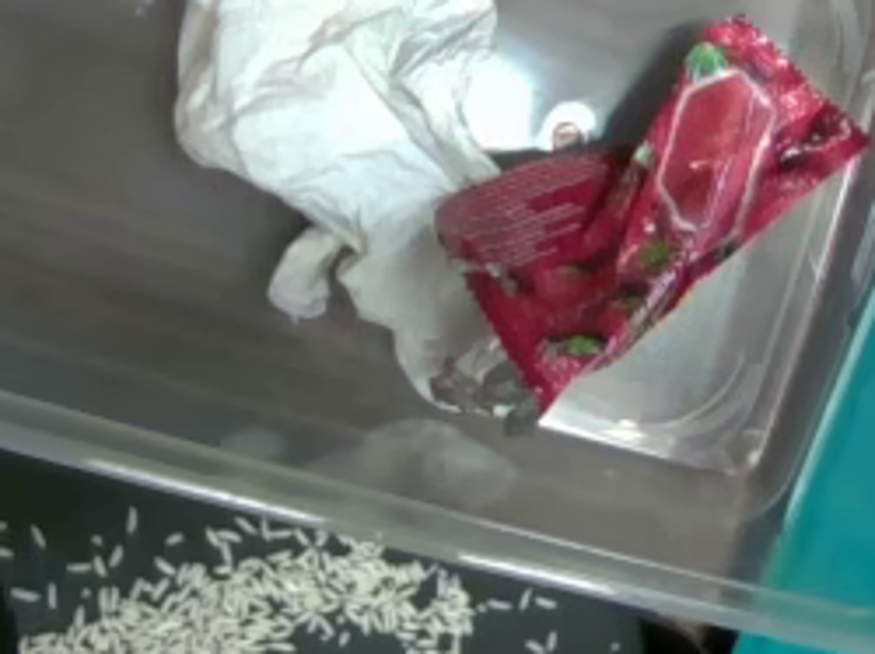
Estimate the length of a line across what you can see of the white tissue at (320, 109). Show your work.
Real size: about 7.0 cm
Edge pixels: (180, 132), (467, 87)
Apparent size = sqrt((467 - 180)^2 + (132 - 87)^2) = 291 px
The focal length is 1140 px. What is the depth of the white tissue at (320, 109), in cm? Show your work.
Depth = focal length * real size / apparent size = 1140 * 7.0 / 291 = 27.4 cm
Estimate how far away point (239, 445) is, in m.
0.281
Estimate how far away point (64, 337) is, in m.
0.302
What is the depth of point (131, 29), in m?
0.304
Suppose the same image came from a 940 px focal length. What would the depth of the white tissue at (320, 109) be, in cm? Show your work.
Depth = focal length * real size / apparent size = 940 * 7.0 / 291 = 22.6 cm
